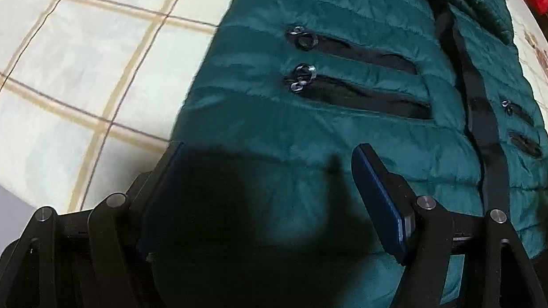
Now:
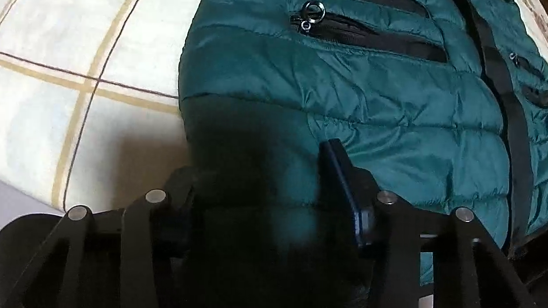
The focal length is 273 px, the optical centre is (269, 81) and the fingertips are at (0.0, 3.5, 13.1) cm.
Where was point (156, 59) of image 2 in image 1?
[161, 108]
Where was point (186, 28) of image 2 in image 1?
[189, 84]
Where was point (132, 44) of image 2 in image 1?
[141, 92]
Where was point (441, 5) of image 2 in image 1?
[431, 61]
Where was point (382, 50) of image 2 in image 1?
[366, 110]
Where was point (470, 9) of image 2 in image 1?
[461, 61]
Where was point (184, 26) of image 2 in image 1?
[188, 80]
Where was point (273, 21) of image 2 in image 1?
[266, 83]
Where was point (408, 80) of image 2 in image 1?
[388, 138]
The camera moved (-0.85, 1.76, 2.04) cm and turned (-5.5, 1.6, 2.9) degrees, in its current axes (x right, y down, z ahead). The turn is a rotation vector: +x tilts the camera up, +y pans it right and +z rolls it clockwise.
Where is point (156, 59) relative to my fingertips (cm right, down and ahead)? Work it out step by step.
Match in image 1: (161, 108)
Lens distortion: too large to triangulate
Depth ≈ 14.5 cm
Right of the camera ≈ -6.4 cm
Down from the camera ≈ -1.3 cm
Offset = (right, down, depth) − fingertips = (-6.4, -1.3, 14.5) − (0.0, 3.5, 13.1) = (-6.4, -4.8, 1.4) cm
Between the fingers? no
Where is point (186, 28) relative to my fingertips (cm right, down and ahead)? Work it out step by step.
Match in image 1: (189, 84)
Lens distortion: small
Without the rotation = (189, 84) rotated by (5.5, -1.6, -2.9) degrees = (180, 62)
Parallax in y = 62 − 28 = 34 px
Pixels from centre = 62 − 81 = -19 px
Depth = (focal length × move down − pixels from centre × move ahead) ÷ parallax = (273 × 1.76 − (-19) × 2.04) ÷ 34 = (480.48 − (-38.76)) ÷ 34 = 519.24 ÷ 34 = 15.3 cm
Right of the camera ≈ -4.9 cm
Down from the camera ≈ -3.1 cm
Offset = (right, down, depth) − fingertips = (-4.9, -3.1, 15.3) − (0.0, 3.5, 13.1) = (-4.9, -6.6, 2.2) cm
Between the fingers? no
